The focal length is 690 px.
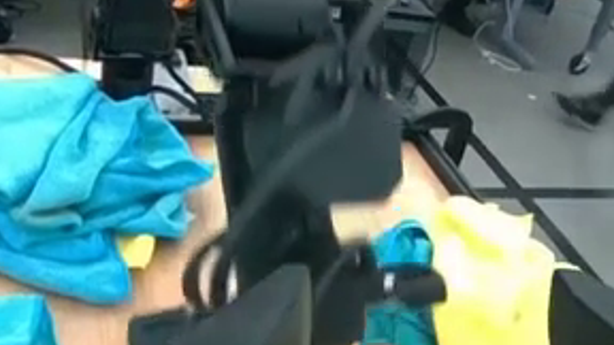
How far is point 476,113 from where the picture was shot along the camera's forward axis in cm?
306.4

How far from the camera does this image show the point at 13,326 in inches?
20.04

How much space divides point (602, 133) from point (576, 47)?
1.16m

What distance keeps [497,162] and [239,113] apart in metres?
2.46

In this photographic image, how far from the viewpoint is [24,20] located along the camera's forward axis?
2.74 m

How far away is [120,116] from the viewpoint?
69.0 cm

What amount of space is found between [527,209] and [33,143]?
2.13 metres

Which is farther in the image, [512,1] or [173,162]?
[512,1]

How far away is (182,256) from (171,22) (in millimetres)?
244

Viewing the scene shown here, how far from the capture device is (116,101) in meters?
0.71

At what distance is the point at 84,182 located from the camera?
59.9 cm

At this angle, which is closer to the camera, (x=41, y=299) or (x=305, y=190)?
(x=305, y=190)

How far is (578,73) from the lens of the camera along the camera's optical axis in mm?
3777

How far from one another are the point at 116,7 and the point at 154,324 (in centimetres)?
41.6

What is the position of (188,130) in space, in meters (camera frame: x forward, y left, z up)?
(0.817, 0.134, 0.048)

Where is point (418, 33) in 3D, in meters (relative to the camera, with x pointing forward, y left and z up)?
(2.479, -0.411, 0.506)

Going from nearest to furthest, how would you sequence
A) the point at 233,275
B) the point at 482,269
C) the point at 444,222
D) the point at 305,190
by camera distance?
the point at 305,190 → the point at 233,275 → the point at 482,269 → the point at 444,222

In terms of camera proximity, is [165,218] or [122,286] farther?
[165,218]

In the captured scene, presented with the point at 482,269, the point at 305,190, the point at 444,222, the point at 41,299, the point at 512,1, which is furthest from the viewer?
the point at 512,1

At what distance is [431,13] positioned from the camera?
2.46 m

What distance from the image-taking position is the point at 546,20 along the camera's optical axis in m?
4.45

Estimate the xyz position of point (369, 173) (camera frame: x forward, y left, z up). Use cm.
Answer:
(32.4, -3.0, -0.1)

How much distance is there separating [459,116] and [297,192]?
2.113 feet
